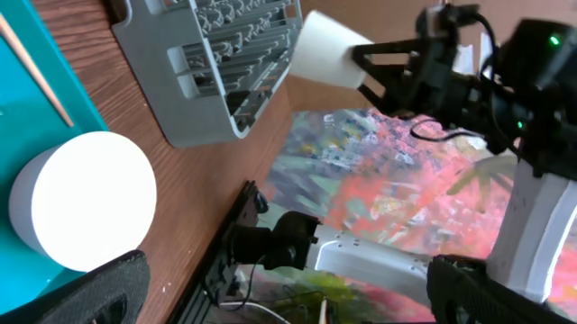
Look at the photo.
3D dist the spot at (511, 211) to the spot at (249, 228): 0.375 m
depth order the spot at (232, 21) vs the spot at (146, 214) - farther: the spot at (232, 21)
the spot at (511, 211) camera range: 0.363 m
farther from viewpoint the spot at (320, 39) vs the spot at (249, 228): the spot at (249, 228)
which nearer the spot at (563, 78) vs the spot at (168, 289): the spot at (563, 78)
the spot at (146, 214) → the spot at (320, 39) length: 0.261 m
